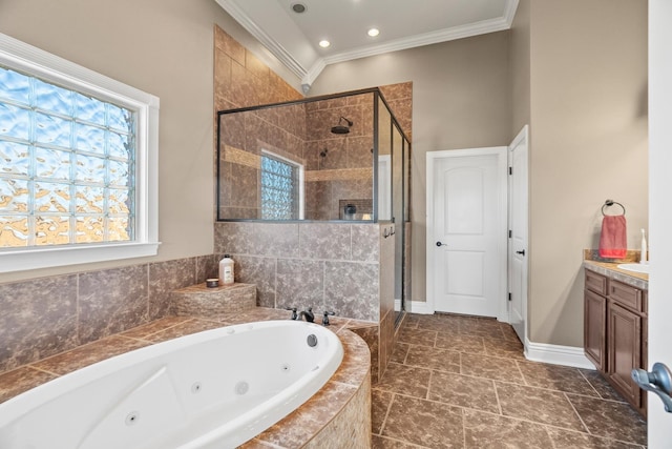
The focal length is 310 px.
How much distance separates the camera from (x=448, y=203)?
391cm

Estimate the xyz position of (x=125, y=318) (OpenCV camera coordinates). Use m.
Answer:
(-1.40, 0.62, 2.03)

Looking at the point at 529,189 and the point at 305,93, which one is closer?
the point at 529,189

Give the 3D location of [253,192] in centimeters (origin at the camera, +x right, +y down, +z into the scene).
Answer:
(-80, -31, 296)

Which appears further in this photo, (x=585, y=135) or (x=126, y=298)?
(x=585, y=135)

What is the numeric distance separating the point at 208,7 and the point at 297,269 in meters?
2.42

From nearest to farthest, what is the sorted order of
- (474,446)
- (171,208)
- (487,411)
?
1. (474,446)
2. (487,411)
3. (171,208)

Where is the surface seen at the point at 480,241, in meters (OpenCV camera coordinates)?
(1.78, 0.21, 3.77)

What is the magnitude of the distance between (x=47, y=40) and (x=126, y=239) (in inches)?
46.9

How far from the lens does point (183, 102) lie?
247 centimetres

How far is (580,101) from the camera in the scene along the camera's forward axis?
251 centimetres

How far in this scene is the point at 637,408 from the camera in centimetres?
181

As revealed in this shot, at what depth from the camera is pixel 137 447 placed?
146cm

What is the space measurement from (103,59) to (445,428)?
120 inches

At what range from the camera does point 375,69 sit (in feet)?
13.5

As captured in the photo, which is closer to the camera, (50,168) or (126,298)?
(50,168)

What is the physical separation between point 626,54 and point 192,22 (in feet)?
11.5

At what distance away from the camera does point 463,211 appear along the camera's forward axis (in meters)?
3.84

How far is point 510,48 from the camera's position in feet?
11.5

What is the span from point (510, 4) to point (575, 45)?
3.70ft

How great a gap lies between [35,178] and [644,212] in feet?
13.5

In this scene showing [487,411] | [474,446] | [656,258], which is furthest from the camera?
[487,411]

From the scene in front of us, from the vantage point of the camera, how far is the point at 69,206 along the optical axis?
180cm
